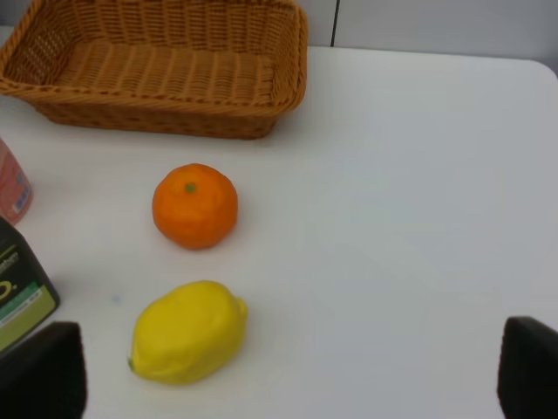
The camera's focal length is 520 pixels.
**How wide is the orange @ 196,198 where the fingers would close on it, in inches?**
2.9 in.

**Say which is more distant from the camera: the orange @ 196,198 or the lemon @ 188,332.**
The orange.

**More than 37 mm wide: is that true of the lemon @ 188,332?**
Yes.

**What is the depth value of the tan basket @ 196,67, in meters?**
0.609 m.

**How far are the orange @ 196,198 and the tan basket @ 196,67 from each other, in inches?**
9.3 in.

